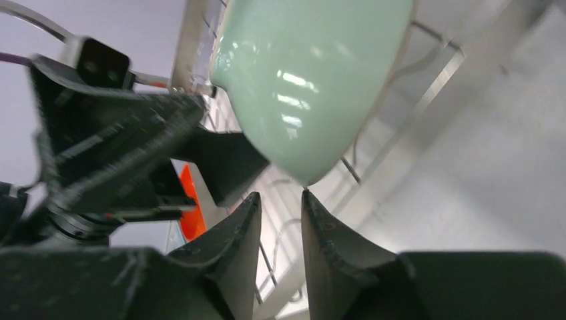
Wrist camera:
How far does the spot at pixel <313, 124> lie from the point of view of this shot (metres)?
0.131 metres.

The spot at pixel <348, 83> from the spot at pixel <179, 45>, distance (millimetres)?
376 millimetres.

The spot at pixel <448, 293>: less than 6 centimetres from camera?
Yes.

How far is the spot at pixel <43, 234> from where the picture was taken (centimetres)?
20.3 centimetres.

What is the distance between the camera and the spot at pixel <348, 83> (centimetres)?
12.2 centimetres.

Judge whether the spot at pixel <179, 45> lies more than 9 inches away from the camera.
Yes.

